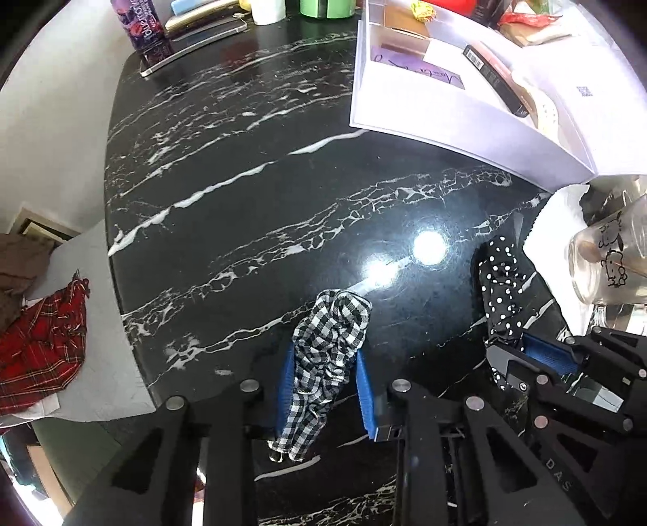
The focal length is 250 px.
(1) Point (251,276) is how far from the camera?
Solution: Approx. 5.3 in
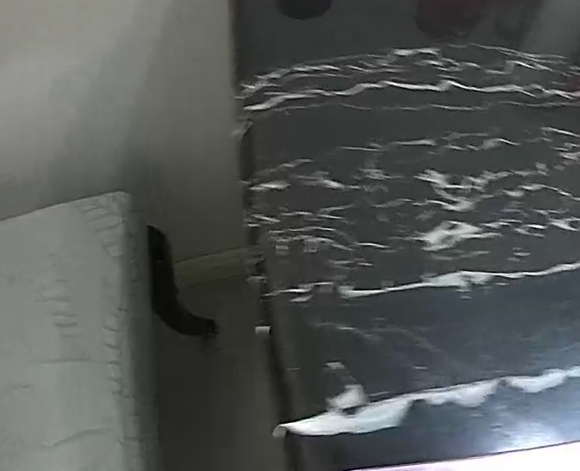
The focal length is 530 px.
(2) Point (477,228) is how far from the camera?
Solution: Approx. 7.3 in
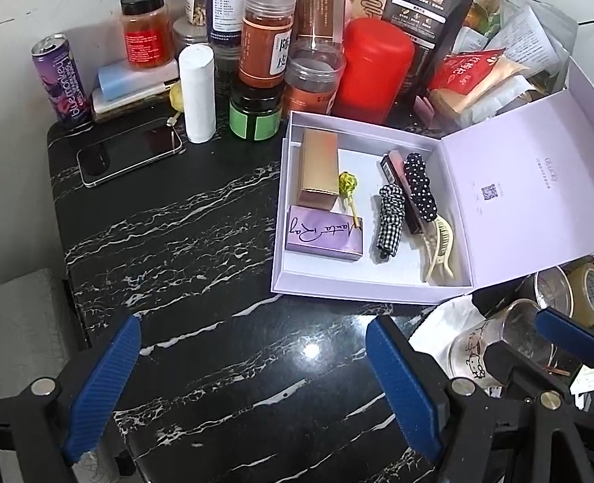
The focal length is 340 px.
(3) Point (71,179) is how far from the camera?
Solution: Approx. 14.8 in
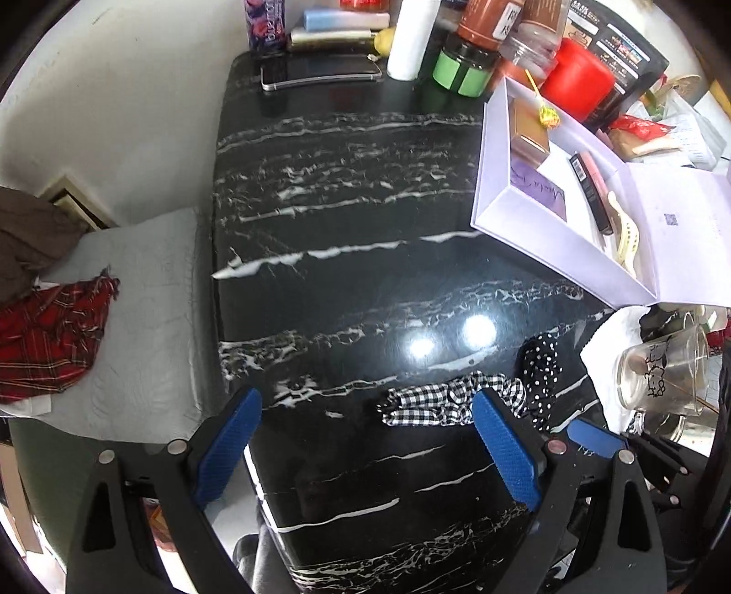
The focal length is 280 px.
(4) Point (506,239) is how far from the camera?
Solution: Approx. 8.2 in
